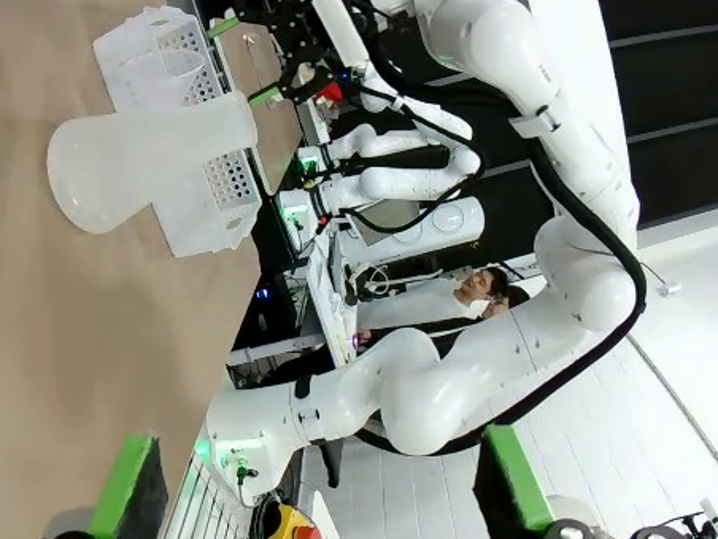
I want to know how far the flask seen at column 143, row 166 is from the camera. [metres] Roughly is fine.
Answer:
Approximately 0.43 m.
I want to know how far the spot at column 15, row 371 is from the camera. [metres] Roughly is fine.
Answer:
Approximately 0.32 m.
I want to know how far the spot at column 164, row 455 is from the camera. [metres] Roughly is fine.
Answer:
Approximately 0.49 m.
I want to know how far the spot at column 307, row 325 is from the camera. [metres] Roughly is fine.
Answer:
Approximately 2.19 m.
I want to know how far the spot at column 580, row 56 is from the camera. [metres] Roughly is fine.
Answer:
Approximately 3.89 m.
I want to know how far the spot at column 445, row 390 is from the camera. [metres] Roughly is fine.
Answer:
Approximately 0.82 m.
